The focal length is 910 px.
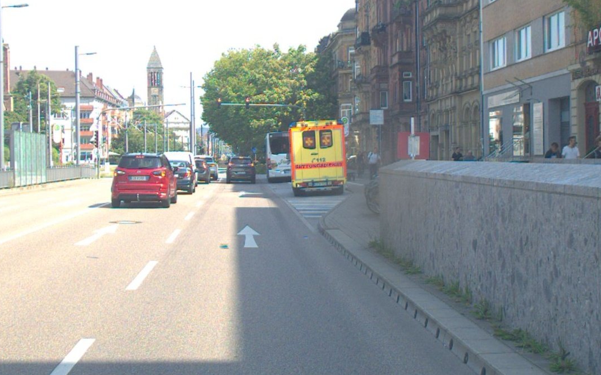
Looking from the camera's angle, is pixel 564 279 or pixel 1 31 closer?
pixel 564 279

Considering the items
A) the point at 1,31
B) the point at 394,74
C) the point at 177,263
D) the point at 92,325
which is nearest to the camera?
the point at 92,325

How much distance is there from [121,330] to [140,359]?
126 centimetres

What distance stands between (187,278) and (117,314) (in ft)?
8.81

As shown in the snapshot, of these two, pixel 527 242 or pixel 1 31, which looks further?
pixel 1 31

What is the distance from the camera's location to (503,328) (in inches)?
303

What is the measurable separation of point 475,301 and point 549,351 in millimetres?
2331

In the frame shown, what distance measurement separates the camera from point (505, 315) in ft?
26.4

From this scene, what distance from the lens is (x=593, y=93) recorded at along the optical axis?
115 ft

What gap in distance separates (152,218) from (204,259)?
9021 millimetres

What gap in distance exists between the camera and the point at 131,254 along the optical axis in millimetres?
14663

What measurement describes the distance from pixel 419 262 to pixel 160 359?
5561 mm

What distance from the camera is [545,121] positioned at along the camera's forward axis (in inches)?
1569

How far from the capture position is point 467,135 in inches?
2120

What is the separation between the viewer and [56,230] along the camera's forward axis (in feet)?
61.7

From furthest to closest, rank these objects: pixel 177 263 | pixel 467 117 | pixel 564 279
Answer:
pixel 467 117, pixel 177 263, pixel 564 279

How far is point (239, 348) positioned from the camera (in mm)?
7529

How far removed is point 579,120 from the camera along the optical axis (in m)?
35.7

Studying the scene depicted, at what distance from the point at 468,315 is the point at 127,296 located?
3958mm

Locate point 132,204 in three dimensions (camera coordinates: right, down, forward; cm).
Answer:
(-543, 53, 2921)

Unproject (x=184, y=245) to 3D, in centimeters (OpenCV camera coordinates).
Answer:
(-210, 100, 1641)

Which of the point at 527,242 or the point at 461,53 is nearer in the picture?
the point at 527,242

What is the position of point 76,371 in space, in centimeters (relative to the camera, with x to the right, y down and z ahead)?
(-167, 130, 675)
